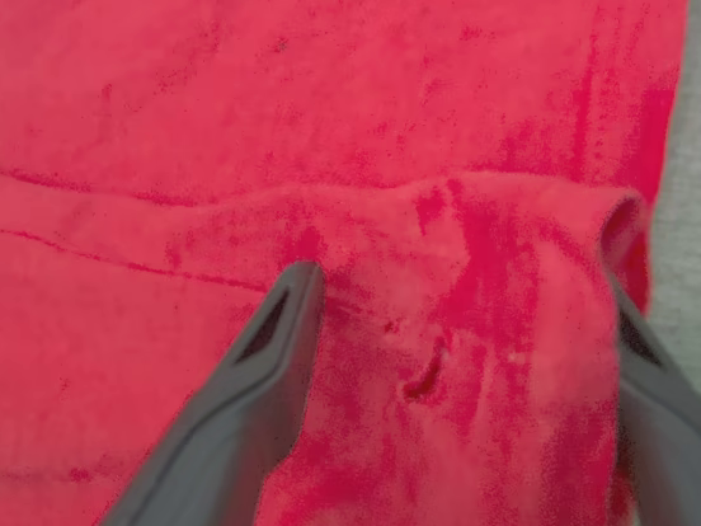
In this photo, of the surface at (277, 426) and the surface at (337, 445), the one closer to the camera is the surface at (277, 426).
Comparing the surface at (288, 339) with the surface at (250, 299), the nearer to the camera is the surface at (288, 339).
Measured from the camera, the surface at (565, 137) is 110 millimeters away.
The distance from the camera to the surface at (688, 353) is 98 millimeters.
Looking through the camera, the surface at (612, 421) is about 79 millimeters away.
